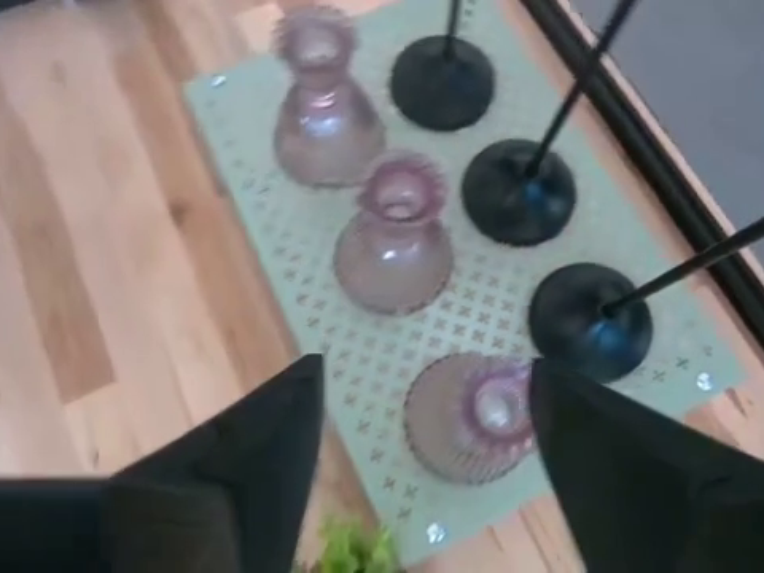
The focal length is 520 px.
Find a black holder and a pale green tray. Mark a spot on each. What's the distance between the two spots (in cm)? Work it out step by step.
Black holder: at (592, 341), depth ~ 27.9 cm
Pale green tray: at (381, 349), depth ~ 28.9 cm
Gap across the image ~ 11.4 cm
Depth gap = 28.9 - 27.9 = 1.0 cm
Distance = sqrt(gap across the image**2 + depth gap**2) = sqrt(11.4**2 + 1.0**2) = 11.4 cm
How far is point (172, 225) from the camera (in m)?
0.457
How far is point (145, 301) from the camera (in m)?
0.438
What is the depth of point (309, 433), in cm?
9.2
